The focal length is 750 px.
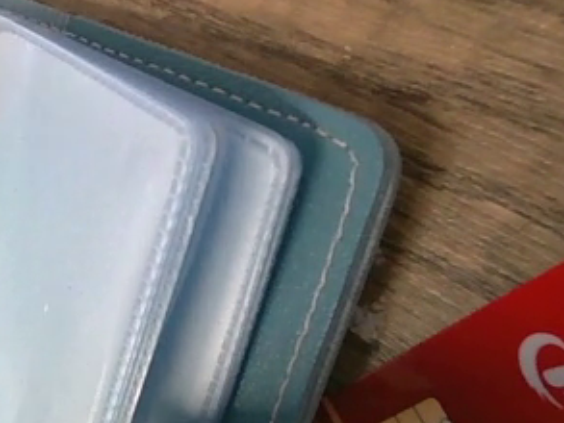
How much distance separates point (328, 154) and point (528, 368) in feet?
0.098

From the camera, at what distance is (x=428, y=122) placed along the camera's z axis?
0.282 ft

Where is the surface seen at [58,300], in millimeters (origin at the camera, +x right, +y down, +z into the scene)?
(-29, 12, 94)

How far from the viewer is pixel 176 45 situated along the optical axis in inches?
4.08

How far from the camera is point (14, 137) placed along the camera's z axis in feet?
0.333

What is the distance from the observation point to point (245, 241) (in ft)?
0.280

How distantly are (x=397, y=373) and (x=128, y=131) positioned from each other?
42 millimetres

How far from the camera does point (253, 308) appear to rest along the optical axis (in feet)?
0.285

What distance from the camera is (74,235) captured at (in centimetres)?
9.3

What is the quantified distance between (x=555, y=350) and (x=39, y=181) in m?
0.064

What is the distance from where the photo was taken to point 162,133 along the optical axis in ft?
0.277

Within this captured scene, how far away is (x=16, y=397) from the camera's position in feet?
0.325

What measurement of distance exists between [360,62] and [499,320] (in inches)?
1.28

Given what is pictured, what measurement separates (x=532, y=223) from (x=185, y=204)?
0.036 metres

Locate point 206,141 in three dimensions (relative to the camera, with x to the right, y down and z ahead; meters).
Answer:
(-0.008, -0.008, 0.083)

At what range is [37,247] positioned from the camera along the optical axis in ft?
0.319

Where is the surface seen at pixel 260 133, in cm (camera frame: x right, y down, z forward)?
(-0.3, -0.9, 8.5)
